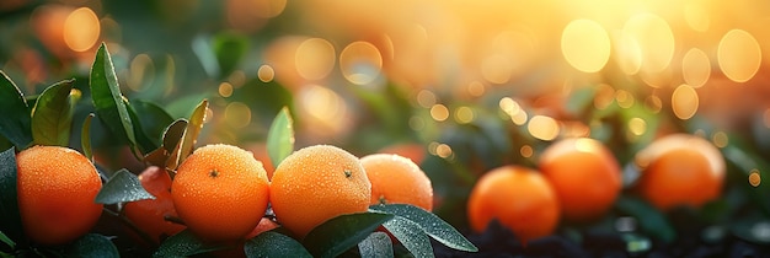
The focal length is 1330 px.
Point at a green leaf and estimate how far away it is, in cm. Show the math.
Location: (110, 97)
Endpoints: (96, 52), (132, 148)
Size in the image = sqrt((132 - 96)^2 + (148 - 52)^2) = 103 px
Actual size: about 6.7 cm
Distance from the camera = focal length * actual size / size in the image = 1330 * 6.7 / 103 = 86.5 cm
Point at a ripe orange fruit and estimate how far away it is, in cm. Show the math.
Location: (317, 187)
Endpoints: (272, 204), (364, 172)
Size in the image = sqrt((364 - 272)^2 + (204 - 172)^2) = 97 px
Actual size: about 6.2 cm
Distance from the camera = focal length * actual size / size in the image = 1330 * 6.2 / 97 = 85.0 cm
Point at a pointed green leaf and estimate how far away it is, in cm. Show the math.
Location: (429, 225)
Endpoints: (372, 205), (477, 250)
Size in the image = sqrt((477 - 372)^2 + (250 - 205)^2) = 114 px
Actual size: about 7.4 cm
Distance from the camera = focal length * actual size / size in the image = 1330 * 7.4 / 114 = 86.3 cm
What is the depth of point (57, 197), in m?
0.81
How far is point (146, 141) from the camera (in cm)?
88.9
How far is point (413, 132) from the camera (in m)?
1.26
